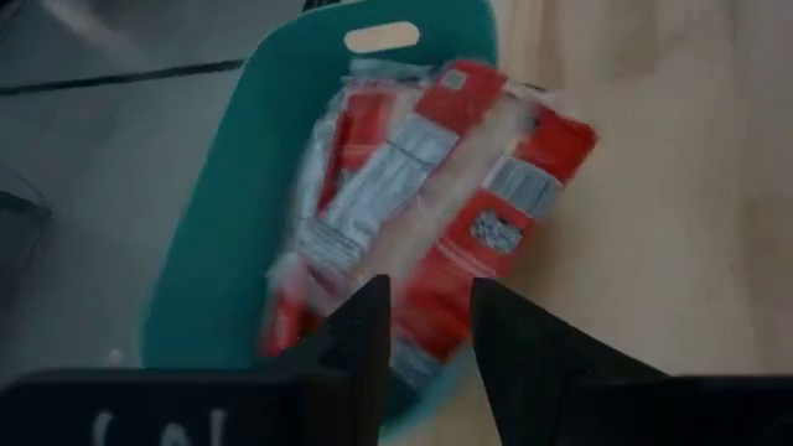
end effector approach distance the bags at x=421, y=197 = 117 mm
